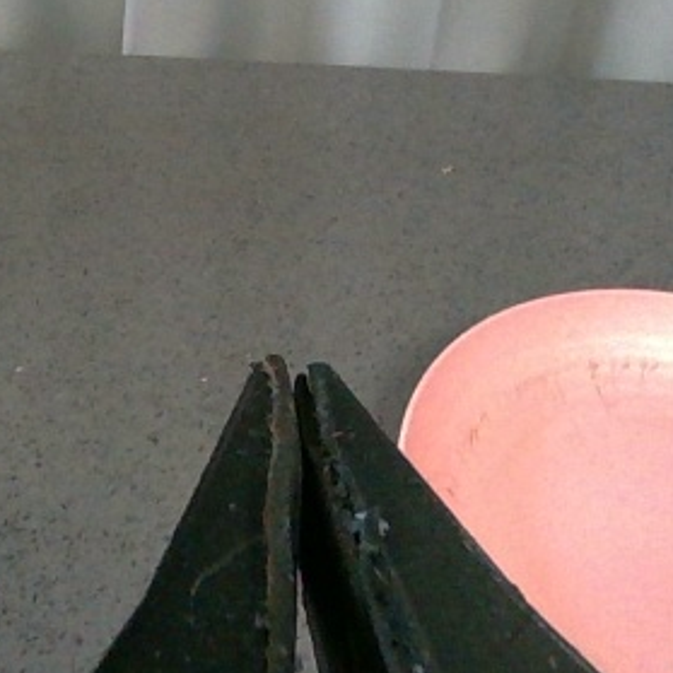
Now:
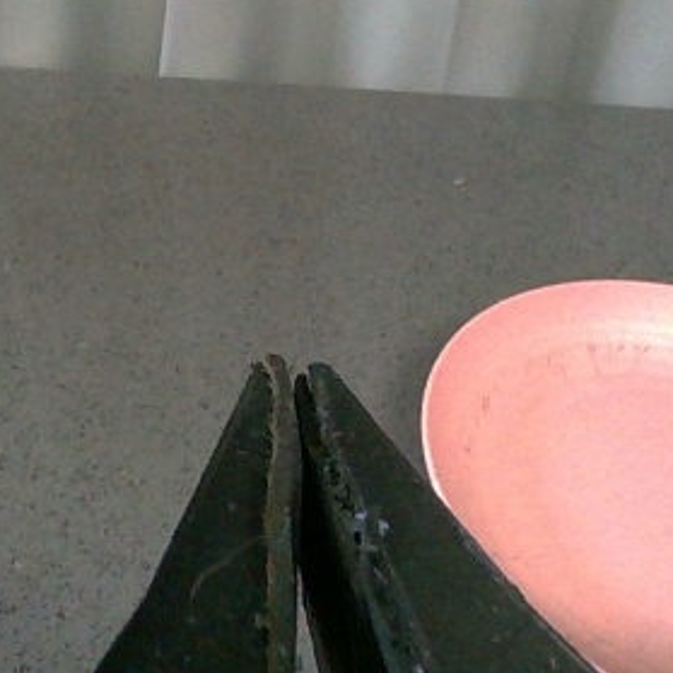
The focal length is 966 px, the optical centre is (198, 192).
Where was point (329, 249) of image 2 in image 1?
[301, 251]
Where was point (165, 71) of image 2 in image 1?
[128, 47]
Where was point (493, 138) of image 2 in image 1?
[484, 119]
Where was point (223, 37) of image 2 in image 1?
[190, 11]
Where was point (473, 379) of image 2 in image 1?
[459, 408]
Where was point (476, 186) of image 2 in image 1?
[465, 175]
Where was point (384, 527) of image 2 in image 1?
on the gripper
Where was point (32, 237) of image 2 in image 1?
out of view
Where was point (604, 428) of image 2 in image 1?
[607, 462]
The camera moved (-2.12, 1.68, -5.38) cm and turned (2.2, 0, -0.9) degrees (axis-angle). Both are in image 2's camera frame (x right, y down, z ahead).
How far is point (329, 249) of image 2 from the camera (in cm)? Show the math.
Match in image 1: (301, 251)
Lens distortion: small
Without the rotation = (301, 251) rotated by (-2.2, 0, 0.9) degrees = (300, 290)
Disparity in y = 290 - 249 = 41 px
Pixels from centre = 290 - 192 = 98 px
Depth = (focal length * move down - pixels from centre * move ahead) / disparity = (966 * 1.68 - 98 * (-5.38)) / 41 = (1622.88 - (-527.24)) / 41 = 2150.12 / 41 = 52.4 cm
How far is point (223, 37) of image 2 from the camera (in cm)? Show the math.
Match in image 1: (190, 11)
Lens distortion: small
Without the rotation = (190, 11) rotated by (-2.2, 0, 0.9) degrees = (193, 49)
Disparity in x = 193 - 223 = -30 px
Pixels from centre = 193 - 198 = -5 px
Depth = (focal length * move right - pixels from centre * move ahead) / disparity = (966 * (-2.12) - (-5) * (-5.38)) / (-30) = (-2047.92 - 26.9) / (-30) = -2074.82 / (-30) = 69.2 cm
